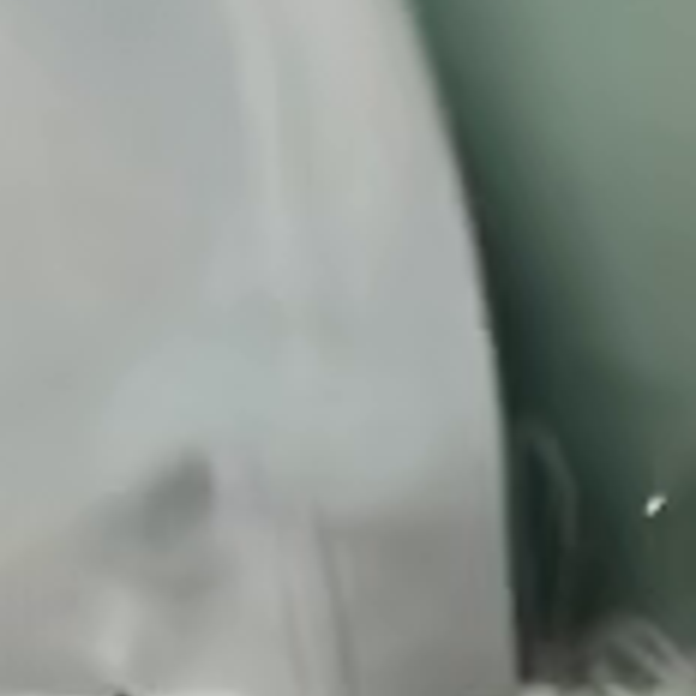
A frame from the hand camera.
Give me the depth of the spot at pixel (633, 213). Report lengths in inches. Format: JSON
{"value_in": 5.0}
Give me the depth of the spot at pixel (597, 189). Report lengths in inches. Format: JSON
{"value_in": 5.0}
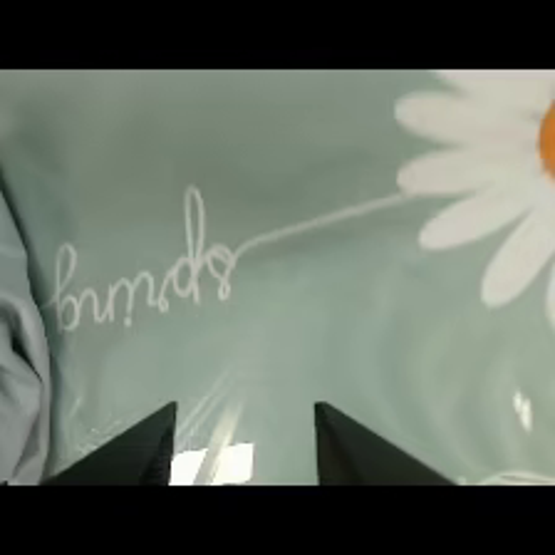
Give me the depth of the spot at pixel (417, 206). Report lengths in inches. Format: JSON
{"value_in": 7.7}
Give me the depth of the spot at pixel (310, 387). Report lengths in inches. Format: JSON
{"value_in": 9.4}
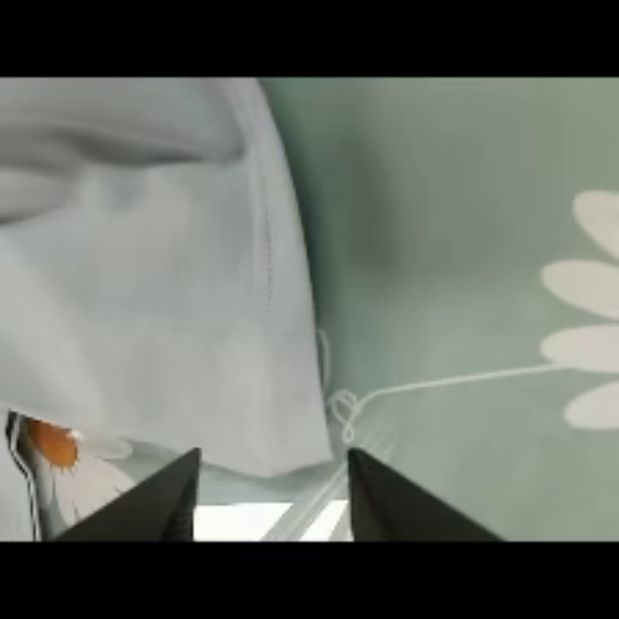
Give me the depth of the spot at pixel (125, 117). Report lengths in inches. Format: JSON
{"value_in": 9.6}
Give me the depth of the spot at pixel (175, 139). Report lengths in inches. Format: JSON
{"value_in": 9.3}
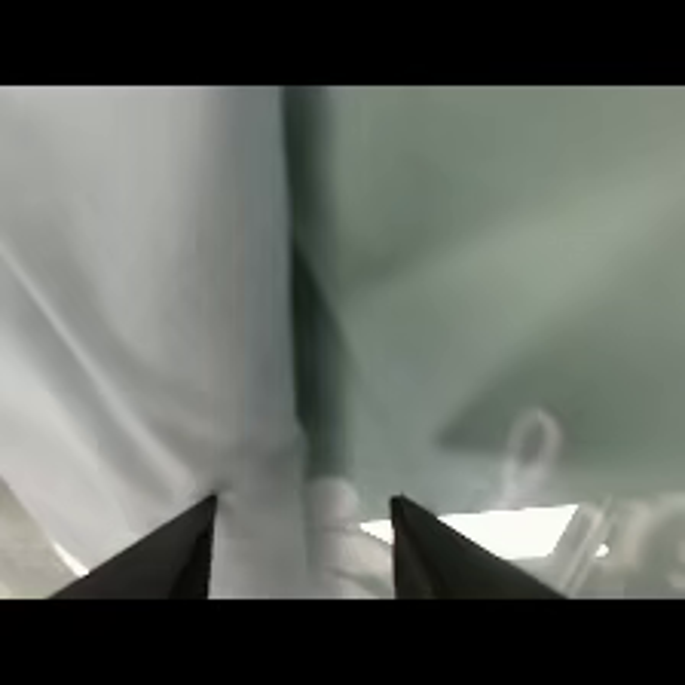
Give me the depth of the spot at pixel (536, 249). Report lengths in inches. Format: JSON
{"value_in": 5.2}
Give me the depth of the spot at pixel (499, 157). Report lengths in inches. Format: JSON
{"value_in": 5.0}
